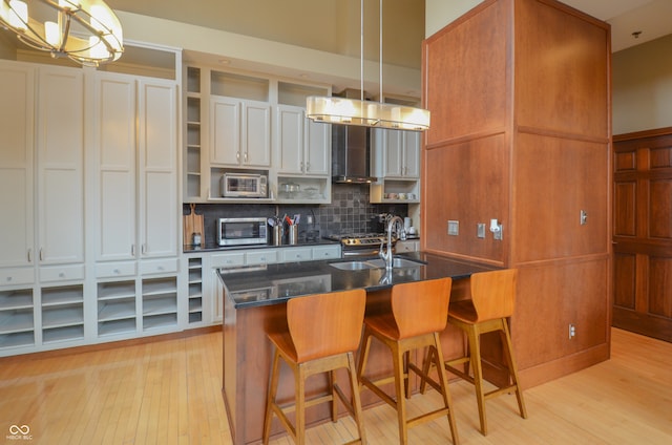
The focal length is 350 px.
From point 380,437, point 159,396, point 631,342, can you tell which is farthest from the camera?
point 631,342

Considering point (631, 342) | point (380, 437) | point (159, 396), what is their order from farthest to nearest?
1. point (631, 342)
2. point (159, 396)
3. point (380, 437)

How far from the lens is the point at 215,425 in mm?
2145

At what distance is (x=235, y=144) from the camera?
3.97 m

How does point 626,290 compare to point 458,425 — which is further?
point 626,290

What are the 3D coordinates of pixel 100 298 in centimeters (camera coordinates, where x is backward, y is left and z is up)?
(-325, 221, -71)

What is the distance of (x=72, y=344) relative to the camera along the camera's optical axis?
314 cm

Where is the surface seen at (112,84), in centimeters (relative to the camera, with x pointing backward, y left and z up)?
(-321, 207, 128)

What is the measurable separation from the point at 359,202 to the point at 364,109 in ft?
9.60

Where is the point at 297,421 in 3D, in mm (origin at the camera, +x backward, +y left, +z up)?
(-1606, 178, -924)

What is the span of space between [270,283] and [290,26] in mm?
3810

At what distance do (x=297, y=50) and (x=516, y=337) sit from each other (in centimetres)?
360

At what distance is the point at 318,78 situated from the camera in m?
4.26

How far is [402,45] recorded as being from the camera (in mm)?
4848

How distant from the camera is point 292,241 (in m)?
4.28

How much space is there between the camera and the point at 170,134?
3432mm

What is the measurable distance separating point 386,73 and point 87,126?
3.40 metres

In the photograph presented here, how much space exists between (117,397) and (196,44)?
3.24 m

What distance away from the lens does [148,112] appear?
3.35 m

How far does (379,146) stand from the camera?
485 centimetres

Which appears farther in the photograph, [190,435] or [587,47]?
[587,47]

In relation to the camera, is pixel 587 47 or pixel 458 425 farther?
pixel 587 47

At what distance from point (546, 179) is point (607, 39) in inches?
57.3
